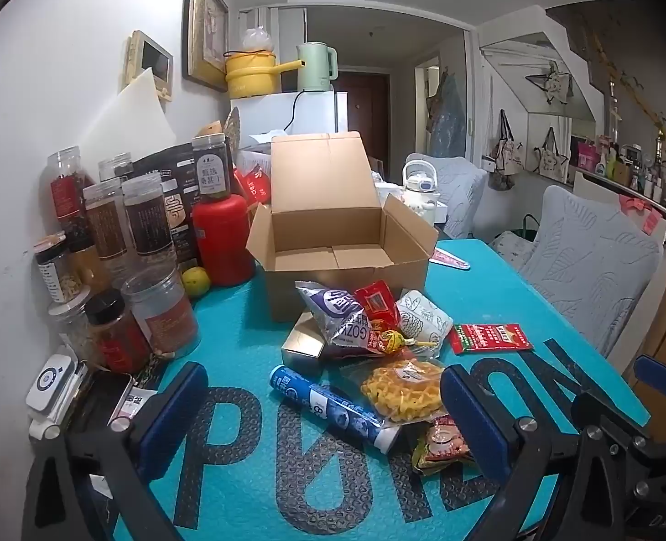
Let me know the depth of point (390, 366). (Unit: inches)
10.6

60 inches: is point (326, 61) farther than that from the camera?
No

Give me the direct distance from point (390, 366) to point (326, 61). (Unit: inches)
49.5

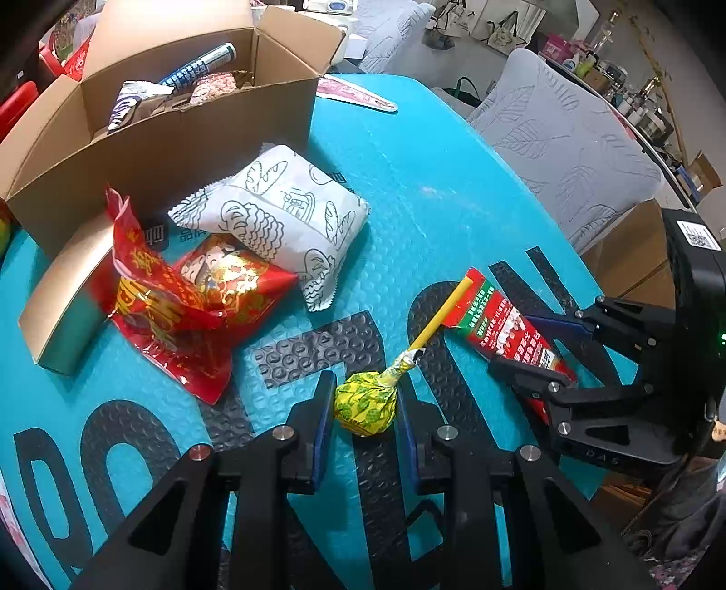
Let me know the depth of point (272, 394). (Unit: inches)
5.3

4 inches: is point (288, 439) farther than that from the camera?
No

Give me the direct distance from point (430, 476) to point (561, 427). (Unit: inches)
3.5

